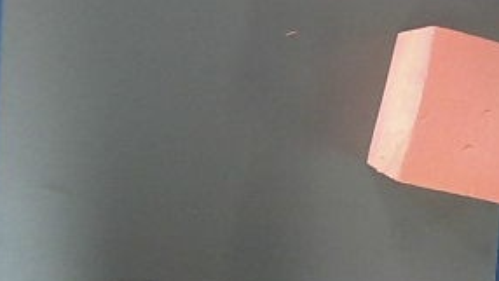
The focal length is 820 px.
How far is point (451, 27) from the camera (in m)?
0.381
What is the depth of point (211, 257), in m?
0.370
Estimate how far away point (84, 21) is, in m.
0.356
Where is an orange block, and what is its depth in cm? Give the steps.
Position in the image: (461, 128)
Edge pixels: (448, 191), (483, 39)
Size in the image = sqrt((483 - 448)^2 + (191 - 39)^2) = 156 px
Actual size ≈ 6.1 cm
Depth = focal length * actual size / size in the image = 820 * 6.1 / 156 = 32.1 cm
